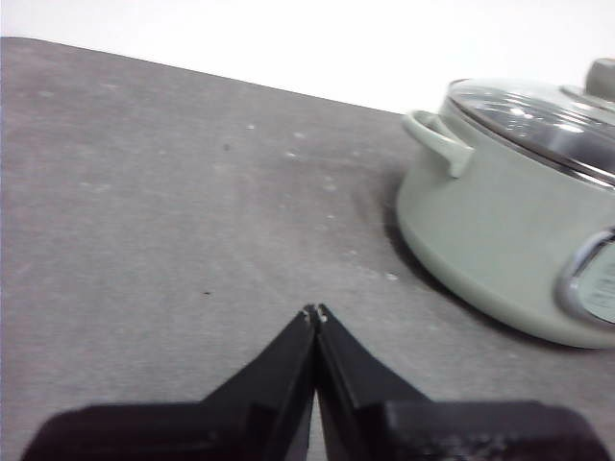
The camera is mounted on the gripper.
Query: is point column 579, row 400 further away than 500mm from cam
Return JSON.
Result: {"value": false}
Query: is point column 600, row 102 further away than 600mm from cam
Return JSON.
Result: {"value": false}
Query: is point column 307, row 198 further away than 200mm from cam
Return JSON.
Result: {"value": true}
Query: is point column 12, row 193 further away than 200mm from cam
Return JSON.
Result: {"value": true}
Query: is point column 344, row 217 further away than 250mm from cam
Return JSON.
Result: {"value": true}
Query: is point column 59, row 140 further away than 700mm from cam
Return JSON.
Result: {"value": false}
